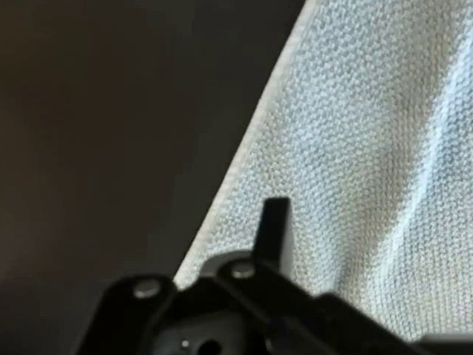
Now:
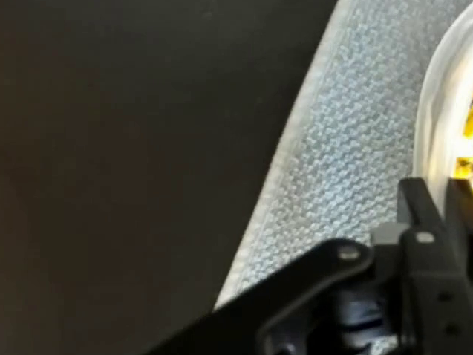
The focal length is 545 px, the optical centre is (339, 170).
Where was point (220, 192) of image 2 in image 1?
[218, 125]
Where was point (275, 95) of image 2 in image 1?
[262, 55]
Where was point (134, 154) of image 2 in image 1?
[152, 93]
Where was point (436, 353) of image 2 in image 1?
on the gripper
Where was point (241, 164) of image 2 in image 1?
[235, 105]
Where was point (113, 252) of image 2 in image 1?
[137, 164]
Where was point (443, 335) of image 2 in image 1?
on the gripper
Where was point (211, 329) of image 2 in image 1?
on the gripper
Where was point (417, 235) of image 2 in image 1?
on the gripper
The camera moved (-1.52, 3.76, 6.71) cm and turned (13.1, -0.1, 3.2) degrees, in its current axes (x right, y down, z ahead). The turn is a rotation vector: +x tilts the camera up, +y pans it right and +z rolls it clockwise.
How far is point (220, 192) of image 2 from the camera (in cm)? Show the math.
Same point in image 1: (218, 125)
Lens distortion: small
With the camera's turn undone = (218, 125) rotated by (-13.1, 0.1, -3.2) degrees = (219, 257)
Parallax in y = 257 − 192 = 65 px
Pixels from centre = 257 − 170 = 87 px
Depth = (focal length × move down − pixels from centre × move ahead) / parallax = (545 × 3.76 − 87 × 6.71) / 65 = (2049.2 − 583.77) / 65 = 1465.43 / 65 = 22.5 cm
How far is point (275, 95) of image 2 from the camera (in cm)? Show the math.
Same point in image 1: (262, 55)
Lens distortion: small
With the camera's turn undone = (262, 55) rotated by (-13.1, 0.1, -3.2) degrees = (262, 186)
Parallax in y = 186 − 95 = 91 px
Pixels from centre = 186 − 170 = 16 px
Depth = (focal length × move down − pixels from centre × move ahead) / parallax = (545 × 3.76 − 16 × 6.71) / 91 = (2049.2 − 107.36) / 91 = 1941.84 / 91 = 21.3 cm
